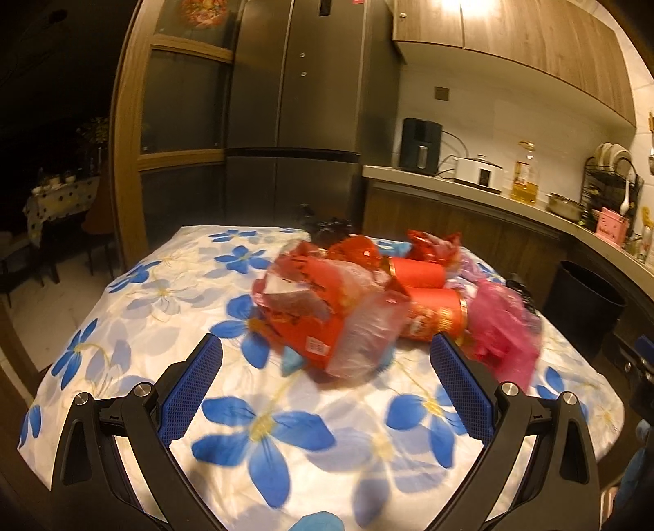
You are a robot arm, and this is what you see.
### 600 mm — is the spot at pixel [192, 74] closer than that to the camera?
No

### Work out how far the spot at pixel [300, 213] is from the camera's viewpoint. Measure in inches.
It's about 16.9 in away.

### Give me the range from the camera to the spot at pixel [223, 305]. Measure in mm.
Its depth is about 273 mm.

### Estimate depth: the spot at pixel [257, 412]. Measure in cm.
Approximately 16.0 cm.

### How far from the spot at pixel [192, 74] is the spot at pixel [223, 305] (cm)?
Straight line: 128.6 cm.

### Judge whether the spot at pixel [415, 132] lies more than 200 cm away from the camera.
No

